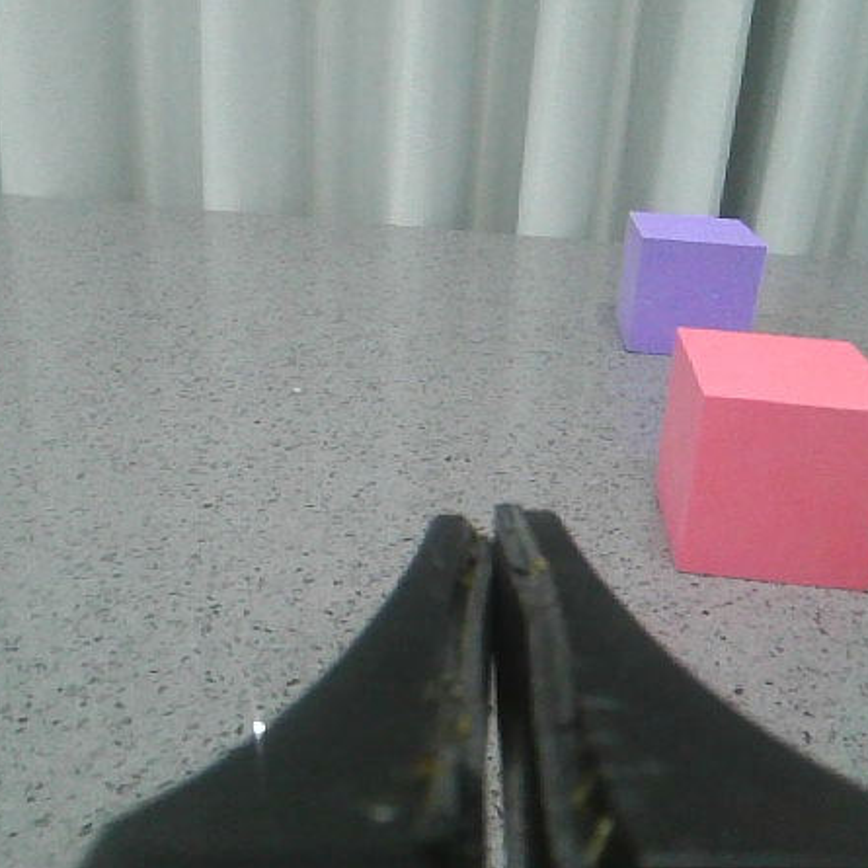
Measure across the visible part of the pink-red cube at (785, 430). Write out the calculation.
Actual size ≈ 8.2 cm
Edges: (770, 580), (796, 335)
Apparent size = √((796 − 770)² + (580 − 335)²) = 246 px
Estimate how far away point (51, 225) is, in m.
0.624
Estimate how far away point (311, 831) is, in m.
0.055
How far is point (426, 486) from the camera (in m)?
0.334
